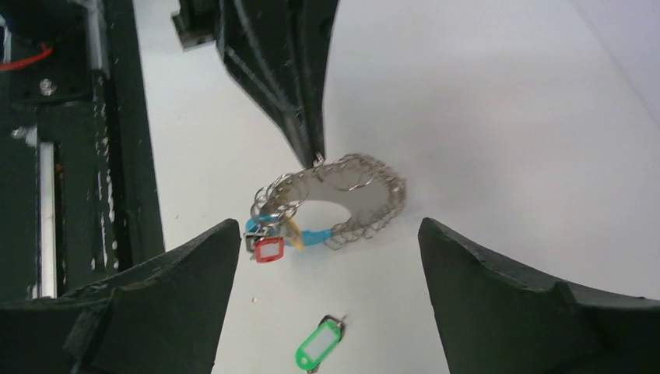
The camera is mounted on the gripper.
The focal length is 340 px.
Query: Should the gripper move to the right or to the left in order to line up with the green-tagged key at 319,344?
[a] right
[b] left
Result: b
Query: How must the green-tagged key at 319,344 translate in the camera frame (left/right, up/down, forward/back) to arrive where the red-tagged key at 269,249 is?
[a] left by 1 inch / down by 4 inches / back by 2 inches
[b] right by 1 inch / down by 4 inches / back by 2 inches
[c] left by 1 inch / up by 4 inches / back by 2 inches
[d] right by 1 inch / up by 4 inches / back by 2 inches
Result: c
